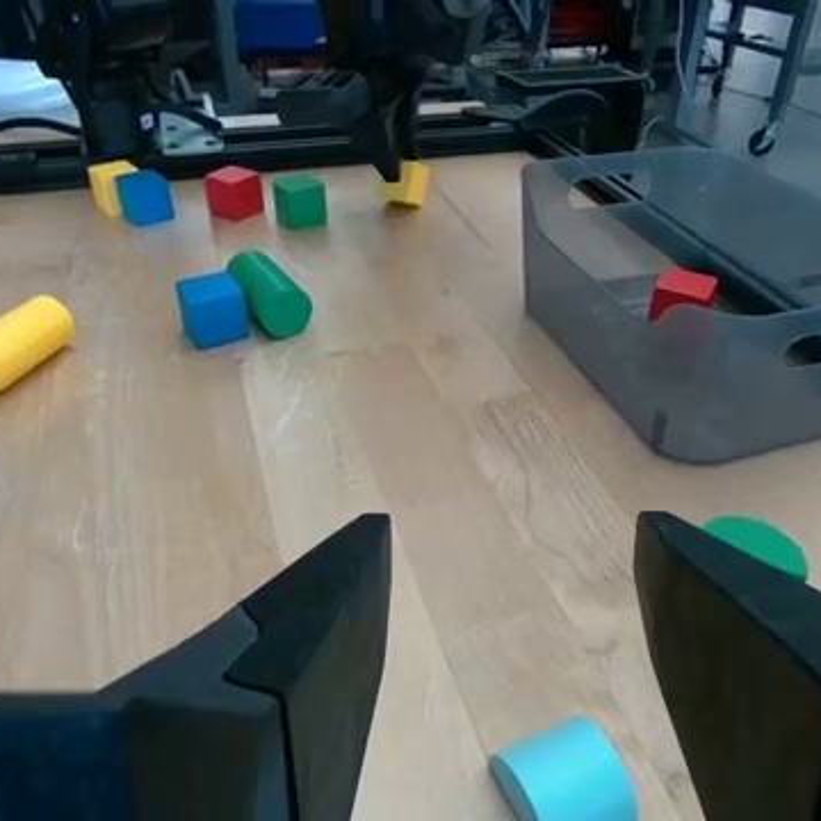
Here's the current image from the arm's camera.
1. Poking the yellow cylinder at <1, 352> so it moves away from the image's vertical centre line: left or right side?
Right
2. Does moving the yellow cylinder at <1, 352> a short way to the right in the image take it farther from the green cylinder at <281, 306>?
No
